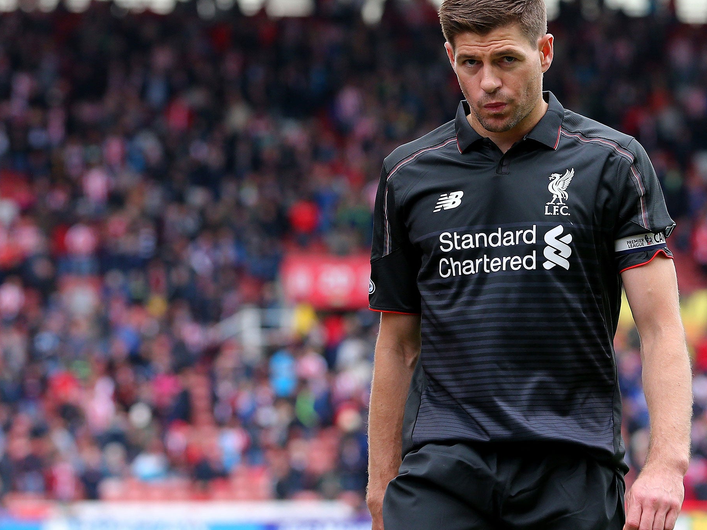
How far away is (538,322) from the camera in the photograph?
5569 millimetres

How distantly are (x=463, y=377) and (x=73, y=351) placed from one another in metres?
26.6

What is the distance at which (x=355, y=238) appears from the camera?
122 ft

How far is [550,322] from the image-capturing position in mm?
5569

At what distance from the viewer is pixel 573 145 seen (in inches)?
228

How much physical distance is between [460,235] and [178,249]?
29.7 meters

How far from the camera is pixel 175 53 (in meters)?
42.0

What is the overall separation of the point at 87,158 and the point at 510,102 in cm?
3277

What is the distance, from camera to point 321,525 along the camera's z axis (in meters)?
28.4

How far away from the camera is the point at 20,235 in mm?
35522

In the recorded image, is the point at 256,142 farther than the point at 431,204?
Yes

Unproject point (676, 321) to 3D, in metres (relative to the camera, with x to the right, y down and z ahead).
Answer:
(0.76, 0.13, 5.55)

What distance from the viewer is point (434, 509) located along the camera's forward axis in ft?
18.3

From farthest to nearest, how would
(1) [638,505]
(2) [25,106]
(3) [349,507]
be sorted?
1. (2) [25,106]
2. (3) [349,507]
3. (1) [638,505]

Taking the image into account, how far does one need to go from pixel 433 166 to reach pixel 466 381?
0.61 metres

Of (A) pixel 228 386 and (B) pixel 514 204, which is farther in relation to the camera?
(A) pixel 228 386

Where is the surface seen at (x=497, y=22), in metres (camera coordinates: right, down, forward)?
(0.34, -0.57, 5.57)

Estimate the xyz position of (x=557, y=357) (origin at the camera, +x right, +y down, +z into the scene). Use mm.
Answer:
(480, 217, 5569)

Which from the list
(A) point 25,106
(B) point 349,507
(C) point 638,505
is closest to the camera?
(C) point 638,505

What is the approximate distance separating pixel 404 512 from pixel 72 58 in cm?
3632

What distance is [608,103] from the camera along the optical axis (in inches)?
1694

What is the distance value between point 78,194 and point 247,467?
8293 mm
